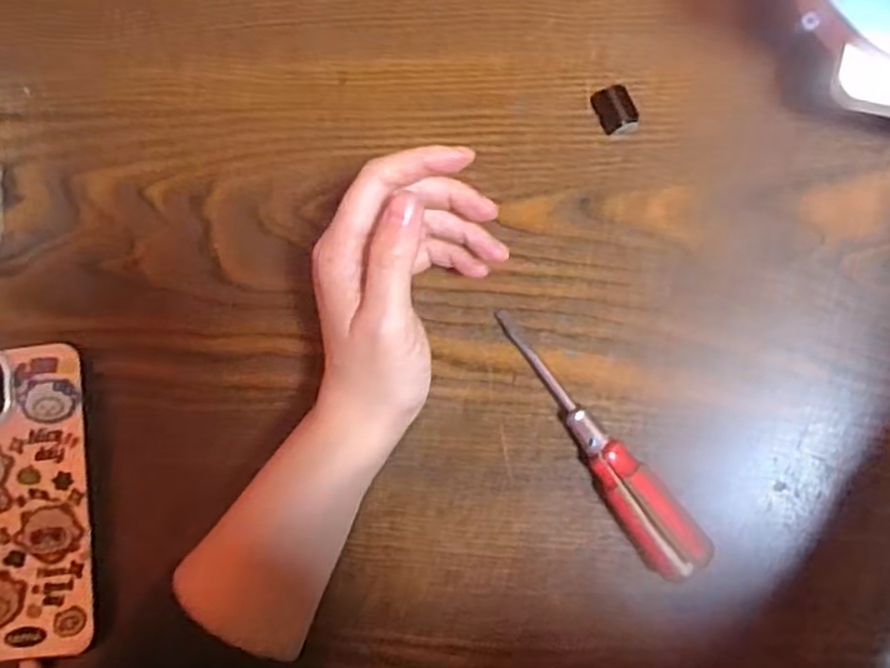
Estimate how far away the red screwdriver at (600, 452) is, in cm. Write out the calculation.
Edges: (494, 315), (699, 569)
True span parallel to the image plane ≈ 14.9 cm
Span in pixels = sqrt((699 - 494)^2 + (569 - 315)^2) = 326 px
Focal length ≈ 770 px
Depth = focal length * true span / span in pixels = 770 * 14.9 / 326 = 35.2 cm
